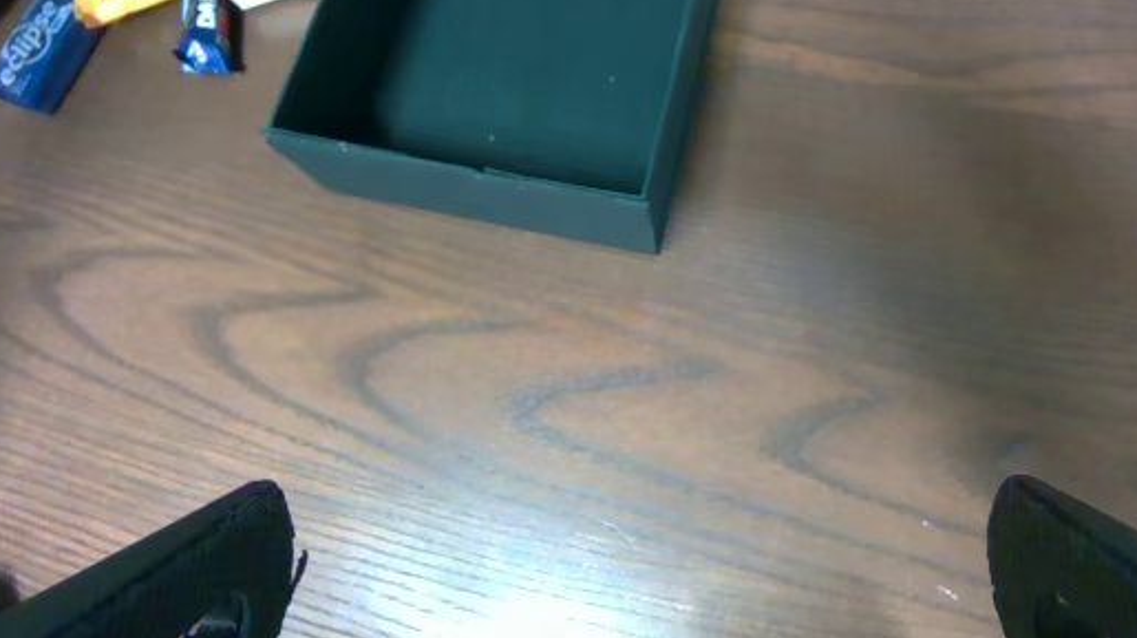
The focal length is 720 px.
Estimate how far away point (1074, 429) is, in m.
0.36
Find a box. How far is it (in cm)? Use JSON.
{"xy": [491, 91], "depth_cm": 43.7}
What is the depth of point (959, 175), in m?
0.40
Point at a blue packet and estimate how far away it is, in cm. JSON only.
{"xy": [49, 45], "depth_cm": 44.9}
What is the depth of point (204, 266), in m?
0.42
